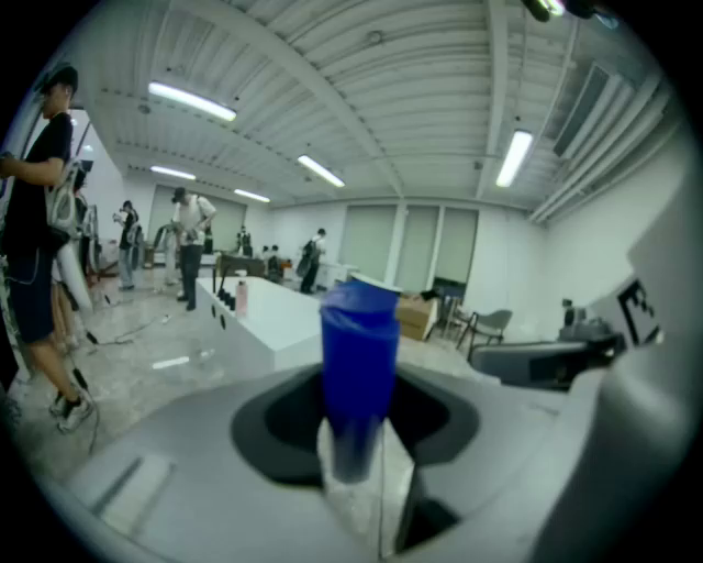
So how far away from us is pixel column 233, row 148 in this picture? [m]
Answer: 2.373
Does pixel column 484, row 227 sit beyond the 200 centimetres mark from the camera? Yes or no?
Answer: yes
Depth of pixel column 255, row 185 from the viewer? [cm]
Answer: 417.0
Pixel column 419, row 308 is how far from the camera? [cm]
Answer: 220.0
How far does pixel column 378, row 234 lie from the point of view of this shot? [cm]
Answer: 419.4
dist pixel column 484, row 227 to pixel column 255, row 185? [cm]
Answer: 615.2
